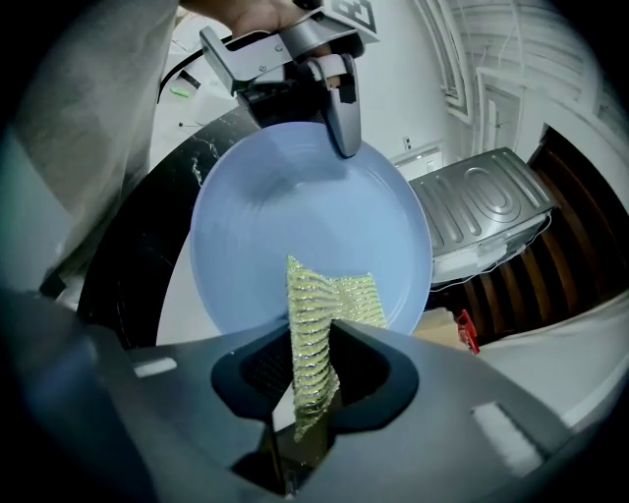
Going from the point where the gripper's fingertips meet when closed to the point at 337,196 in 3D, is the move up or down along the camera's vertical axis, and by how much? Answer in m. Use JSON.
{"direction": "up", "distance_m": 0.106}

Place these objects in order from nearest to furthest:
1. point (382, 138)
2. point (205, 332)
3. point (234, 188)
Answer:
point (234, 188) < point (205, 332) < point (382, 138)

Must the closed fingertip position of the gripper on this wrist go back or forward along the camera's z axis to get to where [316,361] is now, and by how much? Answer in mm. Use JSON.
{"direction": "back", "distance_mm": 26}

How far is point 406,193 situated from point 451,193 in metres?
0.686

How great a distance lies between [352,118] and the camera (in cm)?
11.7

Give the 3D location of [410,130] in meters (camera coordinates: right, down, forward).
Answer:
(1.283, -1.606, 1.541)

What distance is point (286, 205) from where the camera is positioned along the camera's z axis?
0.431 feet

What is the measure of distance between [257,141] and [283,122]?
4.3cm

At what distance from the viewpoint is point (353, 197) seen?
0.162 metres

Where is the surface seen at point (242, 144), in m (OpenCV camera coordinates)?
(-0.058, -0.078, 0.094)

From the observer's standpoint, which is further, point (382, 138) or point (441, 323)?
point (382, 138)

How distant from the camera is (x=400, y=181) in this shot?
172 millimetres

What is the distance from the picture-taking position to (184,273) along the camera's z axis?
0.450 feet

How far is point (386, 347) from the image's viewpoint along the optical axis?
59 mm

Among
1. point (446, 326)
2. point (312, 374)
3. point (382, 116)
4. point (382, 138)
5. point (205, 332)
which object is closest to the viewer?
point (312, 374)

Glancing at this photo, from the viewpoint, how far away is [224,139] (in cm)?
23.9

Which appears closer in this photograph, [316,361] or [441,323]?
[316,361]

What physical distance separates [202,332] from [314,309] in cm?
14.3

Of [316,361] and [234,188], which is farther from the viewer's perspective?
[234,188]

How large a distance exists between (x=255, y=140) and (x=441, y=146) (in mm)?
2868

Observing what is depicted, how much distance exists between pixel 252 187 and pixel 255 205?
0.63 inches

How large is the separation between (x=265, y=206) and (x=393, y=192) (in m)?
0.158

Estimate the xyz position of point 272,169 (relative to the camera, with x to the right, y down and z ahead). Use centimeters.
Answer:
(-4.0, -6.8, 12.0)

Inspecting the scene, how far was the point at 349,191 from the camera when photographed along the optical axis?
0.528 ft

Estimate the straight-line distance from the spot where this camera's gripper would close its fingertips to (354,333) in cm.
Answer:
4.2

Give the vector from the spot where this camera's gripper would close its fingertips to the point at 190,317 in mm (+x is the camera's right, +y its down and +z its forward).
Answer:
(-136, 28, 21)

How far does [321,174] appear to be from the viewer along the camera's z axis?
0.148m
